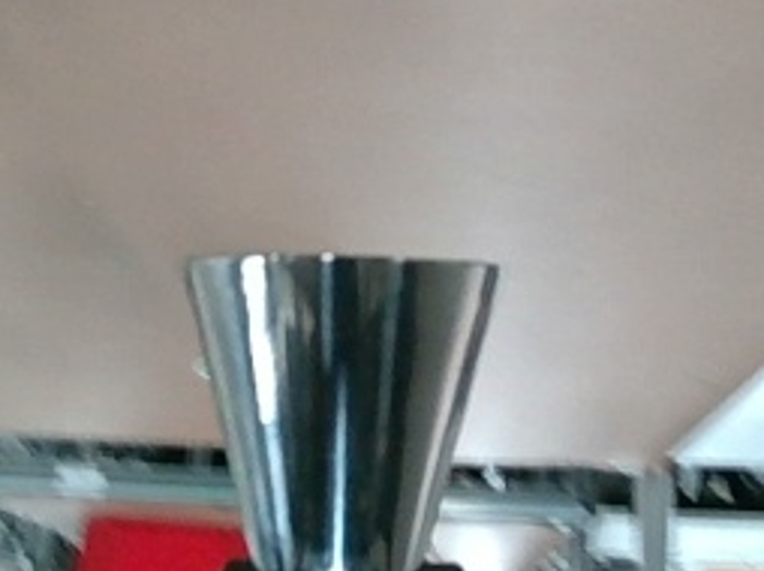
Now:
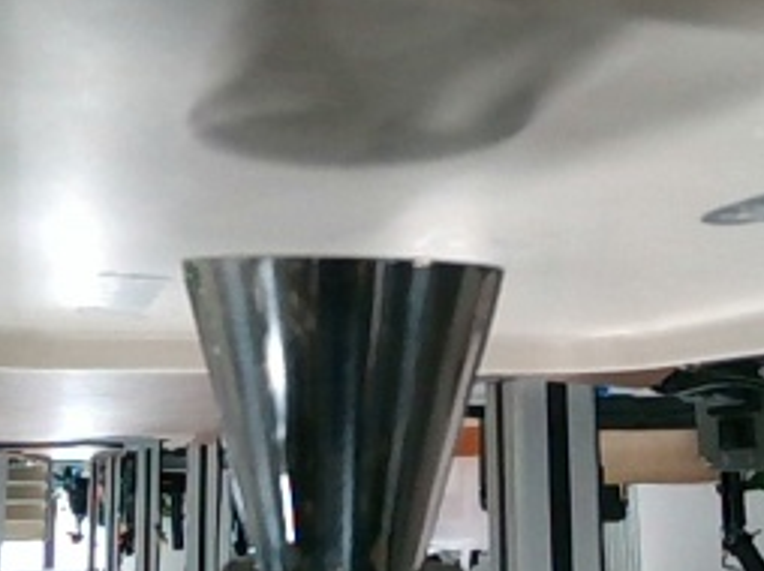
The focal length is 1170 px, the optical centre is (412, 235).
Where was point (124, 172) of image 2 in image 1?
out of view
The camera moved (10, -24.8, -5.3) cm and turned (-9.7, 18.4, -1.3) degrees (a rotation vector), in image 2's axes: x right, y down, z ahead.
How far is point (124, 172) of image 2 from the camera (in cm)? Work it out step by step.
Match in image 1: out of view, so can't triangulate
Depth by eye ≈ 15.5 cm
